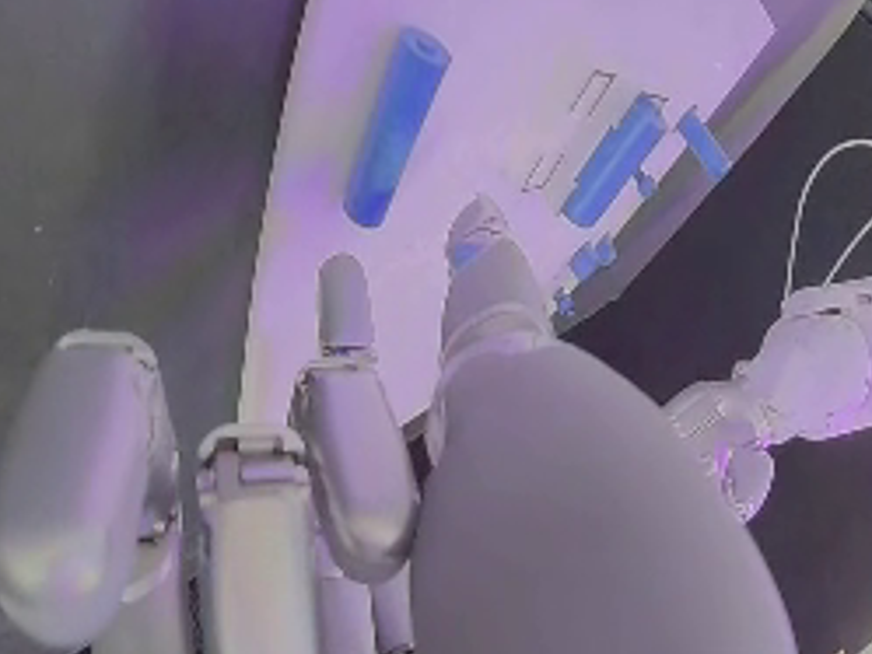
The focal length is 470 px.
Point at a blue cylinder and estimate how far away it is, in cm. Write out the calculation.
Pixel: (414, 71)
Edge pixels: (353, 217), (428, 37)
Apparent span = √((428 − 353)² + (217 − 37)²) = 195 px
True span ≈ 4.8 cm
Distance from the camera = focal length × true span / apparent span = 470 × 4.8 / 195 = 11.6 cm
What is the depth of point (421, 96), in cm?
11.2
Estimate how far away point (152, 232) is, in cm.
10.9
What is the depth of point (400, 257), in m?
0.203
